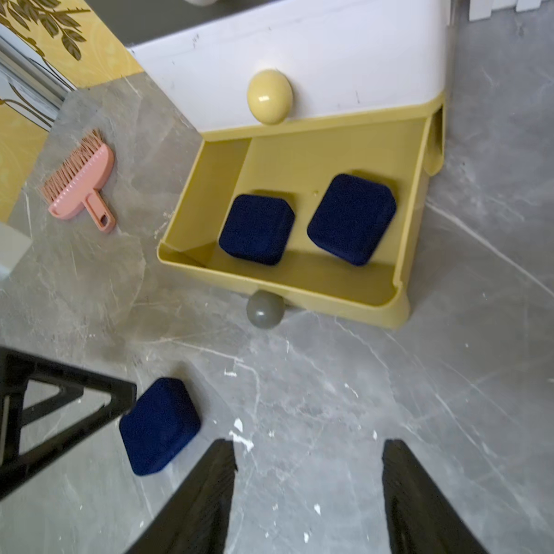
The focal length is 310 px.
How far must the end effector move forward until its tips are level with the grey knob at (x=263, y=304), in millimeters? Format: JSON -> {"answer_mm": 134}
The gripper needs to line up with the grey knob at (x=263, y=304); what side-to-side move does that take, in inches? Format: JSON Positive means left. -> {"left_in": 1}
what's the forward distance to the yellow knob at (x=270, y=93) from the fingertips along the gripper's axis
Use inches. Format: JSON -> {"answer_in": 6}
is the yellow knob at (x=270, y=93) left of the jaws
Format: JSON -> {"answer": true}
